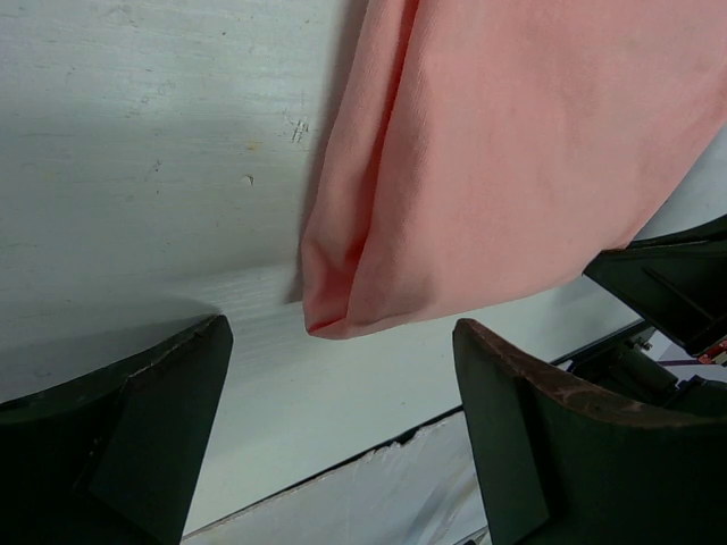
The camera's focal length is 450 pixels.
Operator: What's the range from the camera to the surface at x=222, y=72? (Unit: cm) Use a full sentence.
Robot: The surface at x=222, y=72 sits 10.4 centimetres from the camera.
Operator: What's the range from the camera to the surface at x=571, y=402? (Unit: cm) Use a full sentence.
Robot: The surface at x=571, y=402 sits 7.7 centimetres from the camera.
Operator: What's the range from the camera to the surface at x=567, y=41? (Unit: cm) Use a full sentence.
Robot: The surface at x=567, y=41 sits 15.1 centimetres from the camera.
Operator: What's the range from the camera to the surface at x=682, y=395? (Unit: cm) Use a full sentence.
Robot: The surface at x=682, y=395 sits 43.1 centimetres from the camera.
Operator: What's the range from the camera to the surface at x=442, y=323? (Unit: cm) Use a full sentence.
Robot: The surface at x=442, y=323 sits 23.9 centimetres from the camera.
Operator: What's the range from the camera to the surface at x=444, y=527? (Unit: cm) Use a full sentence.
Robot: The surface at x=444, y=527 sits 58.3 centimetres from the camera.
